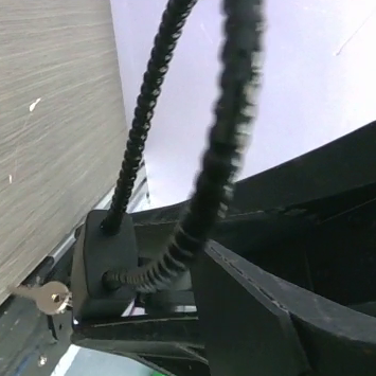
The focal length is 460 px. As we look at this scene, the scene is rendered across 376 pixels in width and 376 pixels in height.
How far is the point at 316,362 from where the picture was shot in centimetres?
7.5

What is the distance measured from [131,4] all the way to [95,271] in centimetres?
62.3

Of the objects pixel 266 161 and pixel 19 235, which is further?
pixel 266 161

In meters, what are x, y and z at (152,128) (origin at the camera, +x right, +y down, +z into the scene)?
(-0.061, -0.101, 0.785)

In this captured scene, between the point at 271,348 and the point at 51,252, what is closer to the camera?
the point at 271,348

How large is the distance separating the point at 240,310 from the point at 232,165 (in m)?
0.036

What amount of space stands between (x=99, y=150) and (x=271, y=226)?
0.460 metres

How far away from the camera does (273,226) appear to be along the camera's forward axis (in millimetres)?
186

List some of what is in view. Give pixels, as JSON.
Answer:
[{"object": "stiff cable", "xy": [232, 114]}]

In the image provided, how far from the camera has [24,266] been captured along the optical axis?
16.36 inches

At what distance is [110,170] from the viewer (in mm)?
656

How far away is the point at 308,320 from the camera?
8.2 cm

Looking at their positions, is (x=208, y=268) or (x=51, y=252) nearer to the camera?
(x=208, y=268)

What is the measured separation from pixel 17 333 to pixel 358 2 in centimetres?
61.0

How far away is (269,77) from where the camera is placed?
0.730m

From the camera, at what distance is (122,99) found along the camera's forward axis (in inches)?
28.23

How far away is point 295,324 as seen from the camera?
3.24 inches

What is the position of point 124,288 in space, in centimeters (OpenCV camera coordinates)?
(-2.2, 3.5, 15.6)
